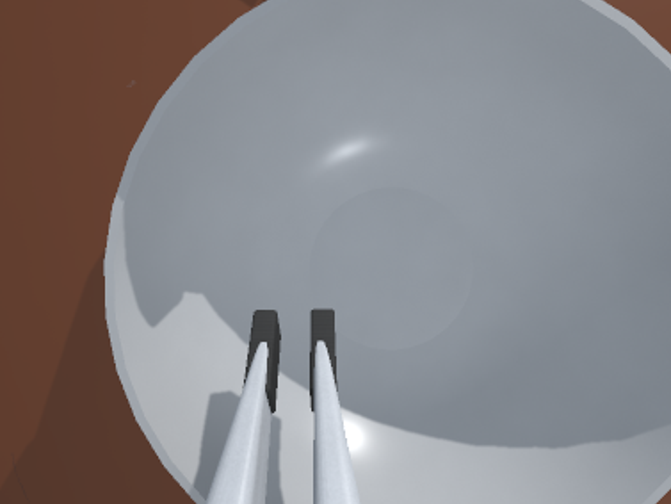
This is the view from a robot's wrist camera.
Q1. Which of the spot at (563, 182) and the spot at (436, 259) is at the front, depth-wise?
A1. The spot at (563, 182).

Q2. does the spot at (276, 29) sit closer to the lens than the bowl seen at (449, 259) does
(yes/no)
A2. Yes.

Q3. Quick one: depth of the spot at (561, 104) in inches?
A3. 5.7 inches.

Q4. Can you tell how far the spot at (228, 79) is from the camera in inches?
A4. 5.0 inches.

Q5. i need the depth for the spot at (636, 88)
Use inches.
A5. 4.9 inches.

